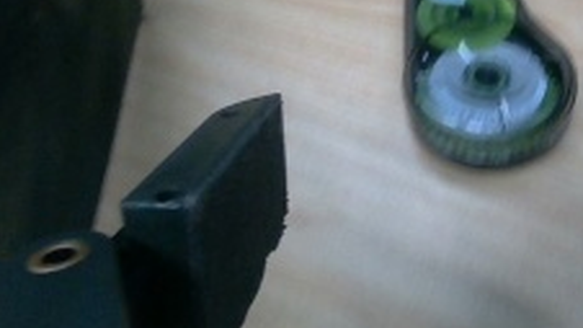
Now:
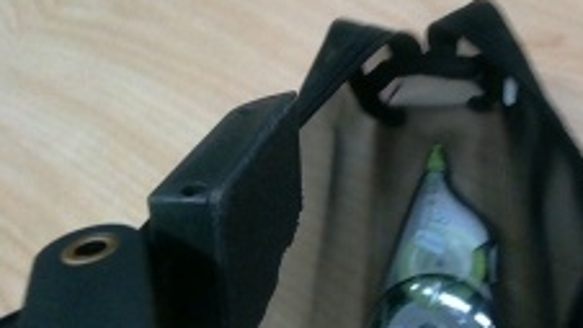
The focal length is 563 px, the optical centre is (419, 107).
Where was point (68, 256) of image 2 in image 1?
on the gripper
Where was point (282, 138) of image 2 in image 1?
on the gripper
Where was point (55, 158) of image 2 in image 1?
out of view
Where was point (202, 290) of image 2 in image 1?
on the gripper
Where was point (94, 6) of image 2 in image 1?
out of view
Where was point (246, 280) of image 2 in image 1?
on the gripper
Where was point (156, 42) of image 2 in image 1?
out of view
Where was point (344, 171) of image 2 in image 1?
out of view
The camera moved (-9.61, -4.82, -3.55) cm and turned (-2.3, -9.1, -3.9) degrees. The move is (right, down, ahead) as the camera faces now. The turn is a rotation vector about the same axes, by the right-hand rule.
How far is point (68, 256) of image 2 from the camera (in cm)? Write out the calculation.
Match in image 1: it moves with the camera, so can't triangulate
Estimated depth ~ 6.4 cm
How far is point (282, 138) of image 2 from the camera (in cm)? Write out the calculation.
Match in image 1: it moves with the camera, so can't triangulate
Estimated depth ~ 9.1 cm
